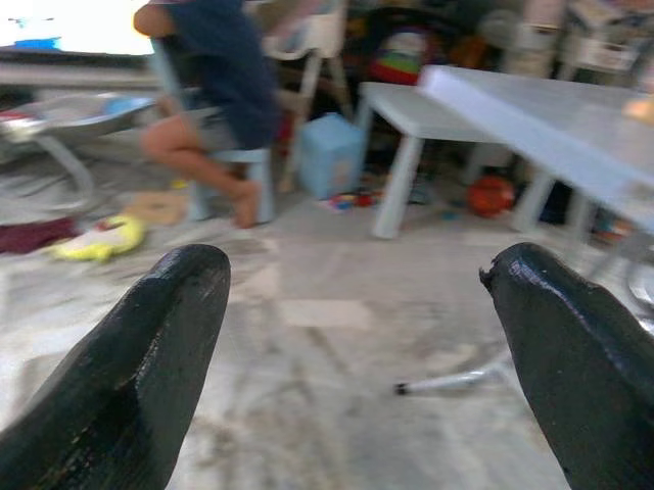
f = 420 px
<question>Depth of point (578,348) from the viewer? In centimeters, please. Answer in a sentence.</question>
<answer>The distance between the lens and point (578,348) is 7.0 cm.</answer>
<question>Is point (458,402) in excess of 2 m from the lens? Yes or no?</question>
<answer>No.</answer>
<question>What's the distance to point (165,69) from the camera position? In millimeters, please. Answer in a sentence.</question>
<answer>From the lens, point (165,69) is about 1166 mm away.</answer>
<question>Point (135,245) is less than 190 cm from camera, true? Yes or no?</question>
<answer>Yes.</answer>
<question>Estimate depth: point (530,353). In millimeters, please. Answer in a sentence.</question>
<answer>The z-distance from the camera to point (530,353) is 85 mm.</answer>
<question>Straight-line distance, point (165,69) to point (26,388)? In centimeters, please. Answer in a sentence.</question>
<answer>As the crow flies, point (165,69) to point (26,388) is 86.6 cm.</answer>
